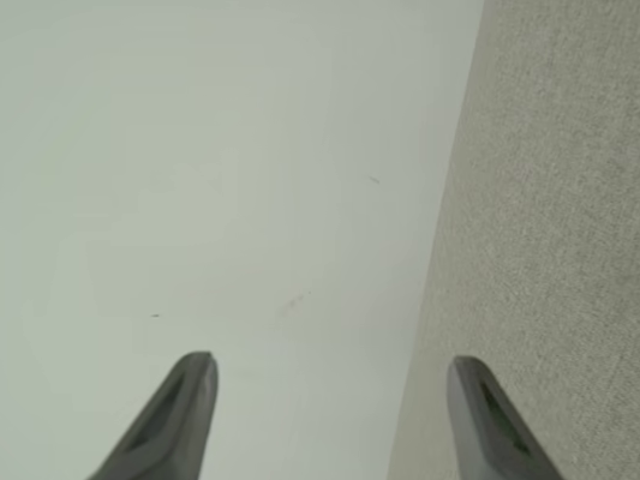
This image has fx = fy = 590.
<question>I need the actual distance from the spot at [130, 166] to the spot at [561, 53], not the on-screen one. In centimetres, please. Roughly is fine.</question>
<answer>51 centimetres</answer>
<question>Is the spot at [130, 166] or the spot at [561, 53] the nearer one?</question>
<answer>the spot at [561, 53]</answer>
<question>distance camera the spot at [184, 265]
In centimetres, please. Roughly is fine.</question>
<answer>70 centimetres</answer>
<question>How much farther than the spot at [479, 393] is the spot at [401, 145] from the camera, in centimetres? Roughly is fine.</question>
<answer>56 centimetres</answer>
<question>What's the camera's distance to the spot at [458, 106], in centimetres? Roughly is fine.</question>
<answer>65 centimetres</answer>
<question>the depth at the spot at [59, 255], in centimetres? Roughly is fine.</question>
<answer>69 centimetres</answer>
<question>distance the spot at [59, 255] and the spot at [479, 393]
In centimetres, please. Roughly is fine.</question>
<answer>68 centimetres</answer>
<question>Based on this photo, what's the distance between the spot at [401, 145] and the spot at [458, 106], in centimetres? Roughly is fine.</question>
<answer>7 centimetres</answer>
